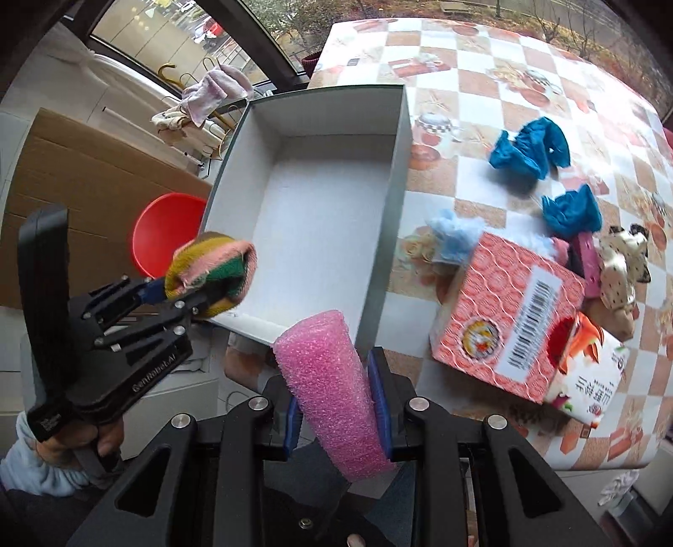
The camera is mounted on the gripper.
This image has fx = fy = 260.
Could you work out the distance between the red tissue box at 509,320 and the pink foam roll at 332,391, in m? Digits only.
0.101
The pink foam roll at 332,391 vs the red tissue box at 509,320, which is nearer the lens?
pink foam roll
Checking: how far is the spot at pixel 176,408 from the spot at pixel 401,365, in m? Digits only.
1.034
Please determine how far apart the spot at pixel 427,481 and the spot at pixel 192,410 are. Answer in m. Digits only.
1.224
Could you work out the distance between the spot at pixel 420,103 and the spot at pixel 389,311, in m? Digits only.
0.300
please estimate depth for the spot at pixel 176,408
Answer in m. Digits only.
0.848
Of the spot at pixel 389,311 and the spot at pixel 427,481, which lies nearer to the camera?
spot at pixel 427,481
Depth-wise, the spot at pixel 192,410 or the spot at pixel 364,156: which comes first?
spot at pixel 364,156
